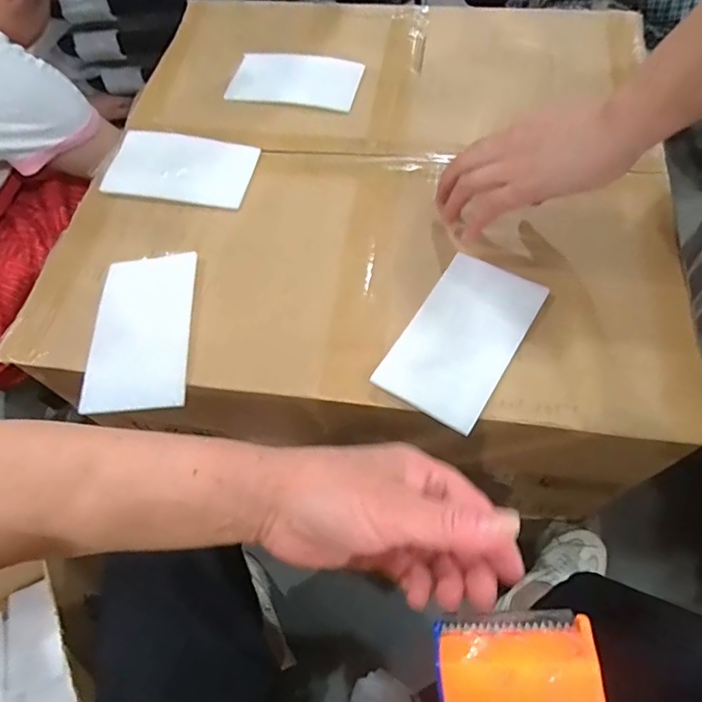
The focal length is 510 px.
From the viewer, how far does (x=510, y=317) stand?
39.8 centimetres

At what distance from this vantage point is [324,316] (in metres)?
0.419

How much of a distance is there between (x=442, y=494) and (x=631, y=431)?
0.182 m

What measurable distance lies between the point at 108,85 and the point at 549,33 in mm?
918

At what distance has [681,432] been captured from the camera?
348mm

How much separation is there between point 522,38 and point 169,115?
40.5 cm

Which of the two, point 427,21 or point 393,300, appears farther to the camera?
point 427,21

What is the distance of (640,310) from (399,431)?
0.680 ft

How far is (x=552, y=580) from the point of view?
722 millimetres

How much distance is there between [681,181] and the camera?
1.254m

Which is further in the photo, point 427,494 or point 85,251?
point 85,251

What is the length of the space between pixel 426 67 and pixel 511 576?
0.539 metres

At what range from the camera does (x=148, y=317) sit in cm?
45.0

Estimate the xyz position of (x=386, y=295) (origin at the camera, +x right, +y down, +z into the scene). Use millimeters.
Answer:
(30, -46, 428)

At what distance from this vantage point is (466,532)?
213 mm

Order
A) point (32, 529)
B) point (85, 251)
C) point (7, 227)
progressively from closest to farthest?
point (32, 529) < point (85, 251) < point (7, 227)

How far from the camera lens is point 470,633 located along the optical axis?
19.6 centimetres

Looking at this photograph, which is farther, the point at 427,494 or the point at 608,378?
the point at 608,378

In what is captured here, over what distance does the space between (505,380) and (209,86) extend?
0.463m

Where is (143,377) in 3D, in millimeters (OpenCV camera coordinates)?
(-175, 23, 436)

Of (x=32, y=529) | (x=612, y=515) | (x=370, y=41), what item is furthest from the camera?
(x=612, y=515)

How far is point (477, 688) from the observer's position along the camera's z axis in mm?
188

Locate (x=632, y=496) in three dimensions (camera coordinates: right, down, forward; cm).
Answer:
(48.1, 24.9, 88.2)
